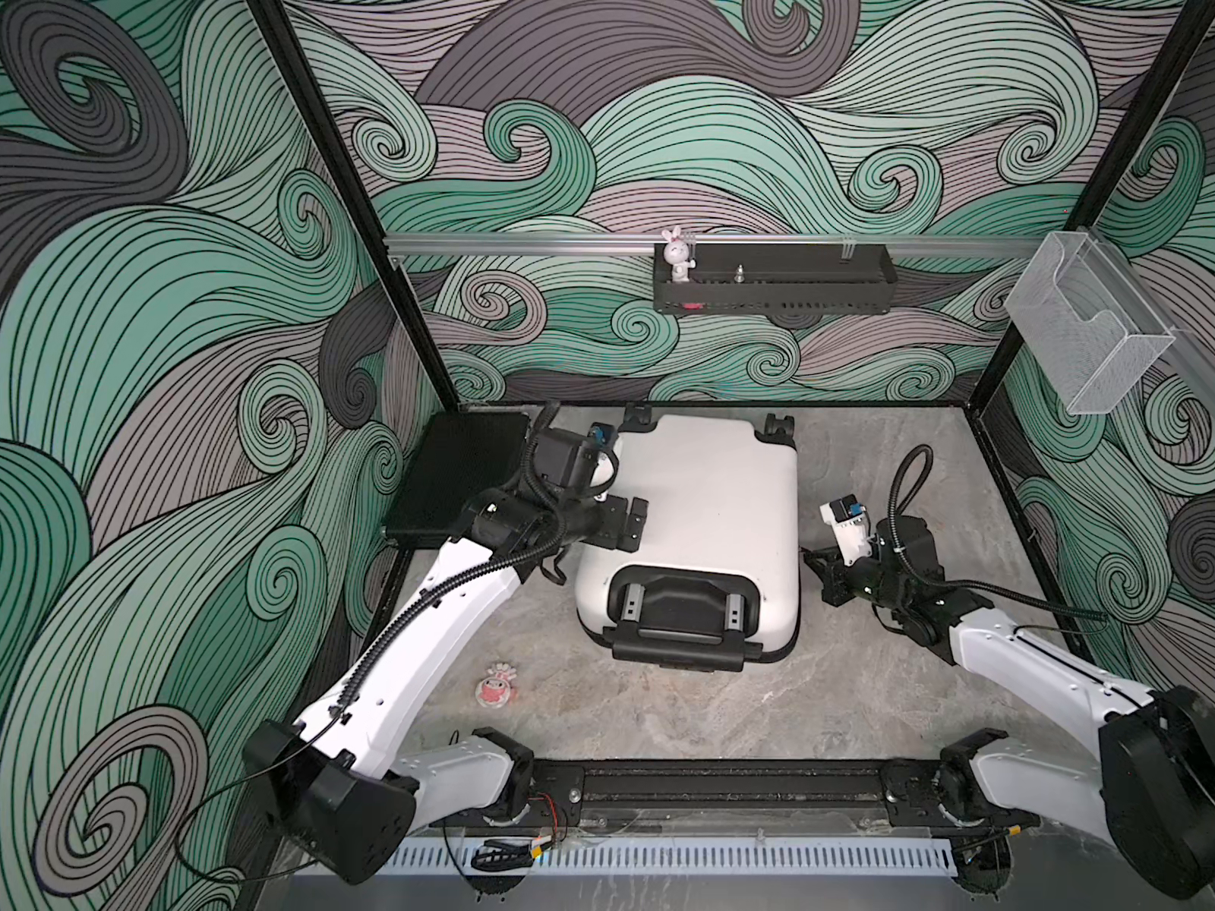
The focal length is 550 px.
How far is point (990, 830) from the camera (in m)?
0.720
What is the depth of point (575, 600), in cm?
74.7
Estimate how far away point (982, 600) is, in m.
0.626
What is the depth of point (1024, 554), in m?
0.998
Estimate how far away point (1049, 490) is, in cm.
104.4
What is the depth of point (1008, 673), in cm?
54.1
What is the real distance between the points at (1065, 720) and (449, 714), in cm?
78.2
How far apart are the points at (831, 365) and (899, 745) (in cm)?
73.7
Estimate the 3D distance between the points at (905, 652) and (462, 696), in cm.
69.3
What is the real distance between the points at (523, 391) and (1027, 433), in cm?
107.2
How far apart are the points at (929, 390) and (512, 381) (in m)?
0.944
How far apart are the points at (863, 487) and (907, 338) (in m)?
0.327
